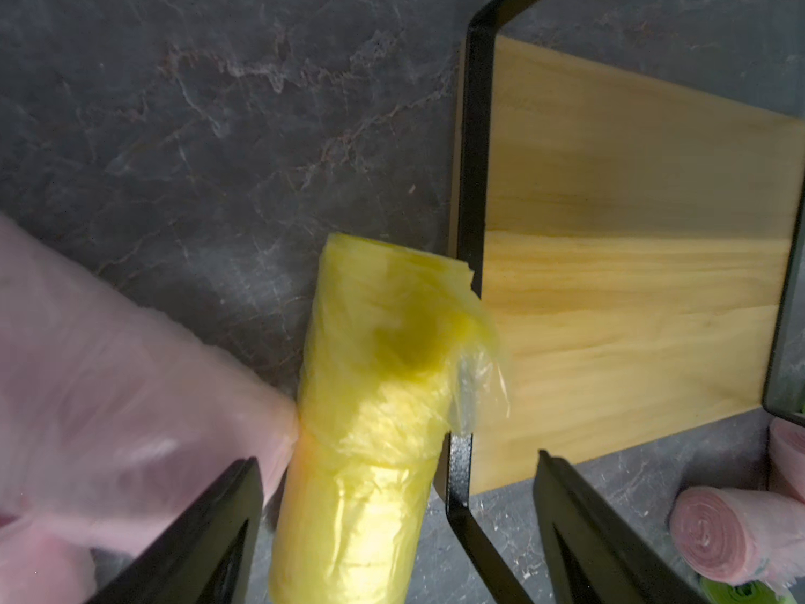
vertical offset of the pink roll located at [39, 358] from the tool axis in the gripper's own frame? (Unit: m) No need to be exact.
up: 0.04 m

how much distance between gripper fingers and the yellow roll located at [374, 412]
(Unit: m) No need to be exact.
0.02 m

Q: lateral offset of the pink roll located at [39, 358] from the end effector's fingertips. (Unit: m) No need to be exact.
left: 0.08 m

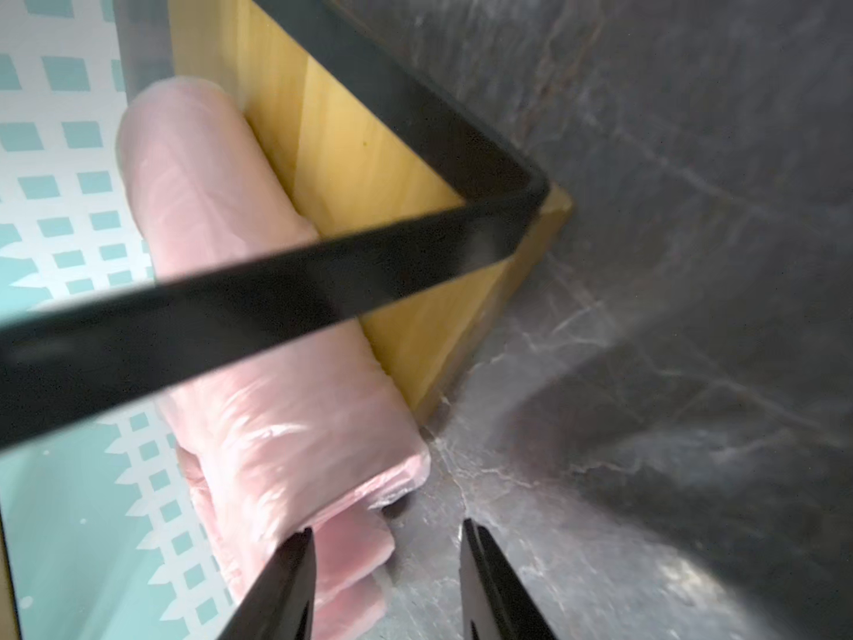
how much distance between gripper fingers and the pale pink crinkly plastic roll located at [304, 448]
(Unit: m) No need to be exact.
0.03 m

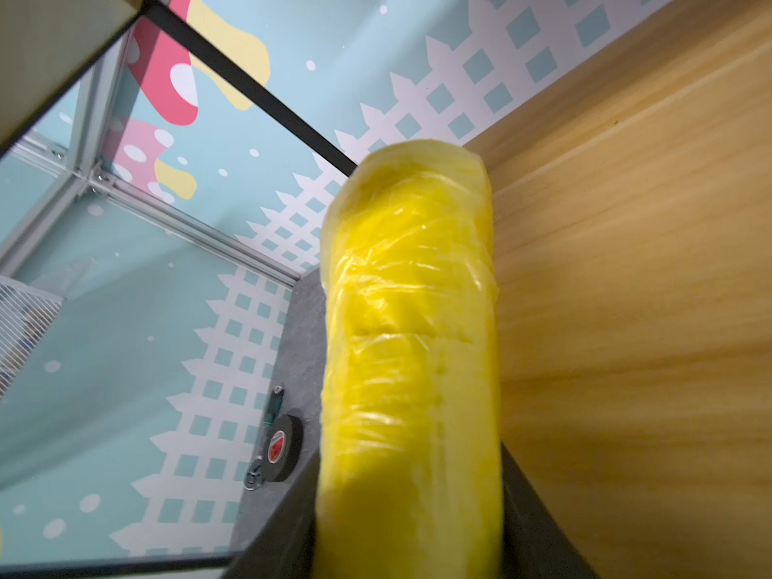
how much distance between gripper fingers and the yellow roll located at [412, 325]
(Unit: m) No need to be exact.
0.04 m

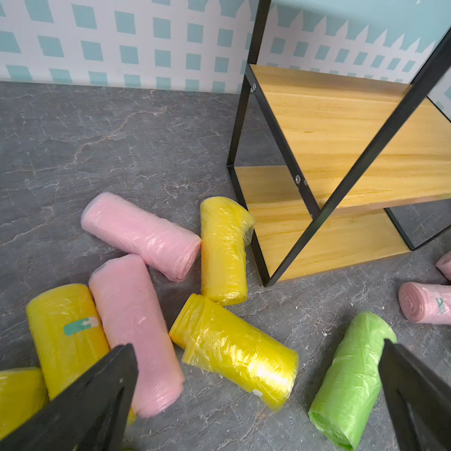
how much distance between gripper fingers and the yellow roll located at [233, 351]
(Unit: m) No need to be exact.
0.17 m

